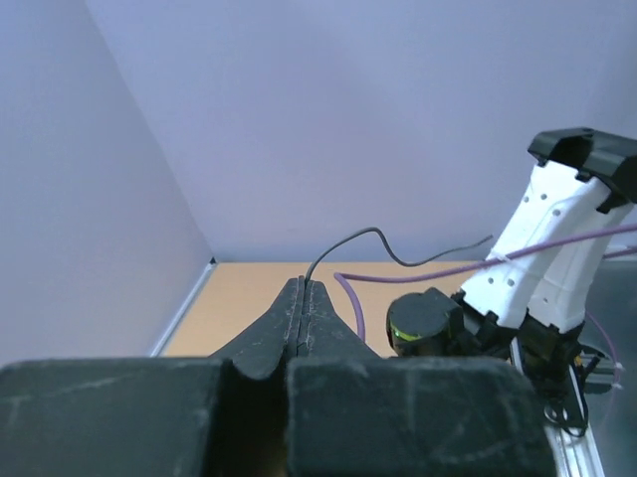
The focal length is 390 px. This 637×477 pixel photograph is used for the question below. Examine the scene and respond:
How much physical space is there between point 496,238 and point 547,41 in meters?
0.40

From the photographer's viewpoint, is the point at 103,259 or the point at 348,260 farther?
the point at 348,260

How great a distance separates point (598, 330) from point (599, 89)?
0.41 metres

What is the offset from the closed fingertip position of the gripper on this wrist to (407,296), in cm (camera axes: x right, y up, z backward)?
(9.6, -3.8, -25.6)

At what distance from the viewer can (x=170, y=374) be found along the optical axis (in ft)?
0.11

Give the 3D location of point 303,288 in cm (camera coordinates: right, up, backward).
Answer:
(-0.6, -1.5, -13.0)

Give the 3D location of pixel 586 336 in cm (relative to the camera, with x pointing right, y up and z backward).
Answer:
(46.7, -16.3, -67.8)

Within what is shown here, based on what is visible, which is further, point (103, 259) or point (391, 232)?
point (391, 232)

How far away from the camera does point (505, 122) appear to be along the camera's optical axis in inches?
27.38

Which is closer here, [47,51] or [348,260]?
[47,51]

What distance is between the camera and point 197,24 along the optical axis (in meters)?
0.70

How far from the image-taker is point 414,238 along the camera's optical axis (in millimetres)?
902

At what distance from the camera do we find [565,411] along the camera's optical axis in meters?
0.58

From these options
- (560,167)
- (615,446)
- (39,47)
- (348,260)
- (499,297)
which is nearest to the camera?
(560,167)

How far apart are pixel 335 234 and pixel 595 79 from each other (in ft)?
1.89

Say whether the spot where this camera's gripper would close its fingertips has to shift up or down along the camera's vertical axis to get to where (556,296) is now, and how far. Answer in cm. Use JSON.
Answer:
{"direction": "down", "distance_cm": 5.4}

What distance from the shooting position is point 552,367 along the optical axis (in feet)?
1.92

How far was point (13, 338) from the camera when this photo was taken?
58.7 centimetres

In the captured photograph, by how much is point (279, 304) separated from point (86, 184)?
737mm

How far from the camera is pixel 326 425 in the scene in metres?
0.03

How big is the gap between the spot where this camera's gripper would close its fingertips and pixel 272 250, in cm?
89.3

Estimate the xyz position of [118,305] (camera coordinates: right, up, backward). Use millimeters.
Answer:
(-410, -125, -784)

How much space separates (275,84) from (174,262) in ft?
1.60

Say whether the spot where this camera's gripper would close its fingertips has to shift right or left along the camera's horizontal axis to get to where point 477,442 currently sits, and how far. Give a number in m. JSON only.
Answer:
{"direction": "right", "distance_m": 0.018}

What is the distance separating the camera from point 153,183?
87.5 cm

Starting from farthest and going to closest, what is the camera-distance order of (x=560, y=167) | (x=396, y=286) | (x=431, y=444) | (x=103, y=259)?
(x=396, y=286), (x=103, y=259), (x=560, y=167), (x=431, y=444)

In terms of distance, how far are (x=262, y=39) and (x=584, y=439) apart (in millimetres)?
820
